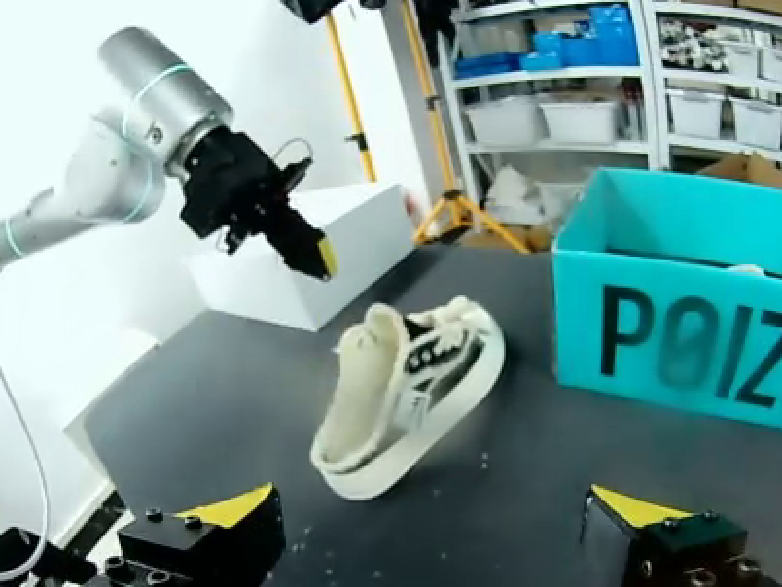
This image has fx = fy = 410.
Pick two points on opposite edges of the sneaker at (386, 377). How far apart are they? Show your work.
Actual span ≈ 13.9 cm
Edge pixels: (344, 333), (442, 435)
Span in pixels = √((442 - 344)² + (435 - 333)²) = 141 px
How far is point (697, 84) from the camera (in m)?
1.42
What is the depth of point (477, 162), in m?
2.52
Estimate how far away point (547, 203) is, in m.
2.29
